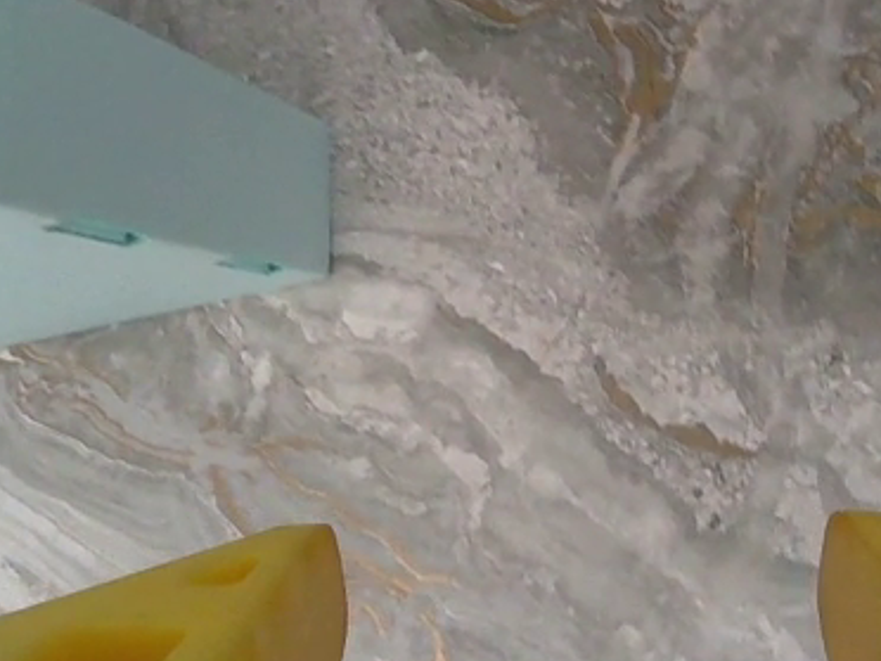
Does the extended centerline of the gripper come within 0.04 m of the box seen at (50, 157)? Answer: no
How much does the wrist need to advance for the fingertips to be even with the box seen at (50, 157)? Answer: The box seen at (50, 157) is 0.073 m ahead.
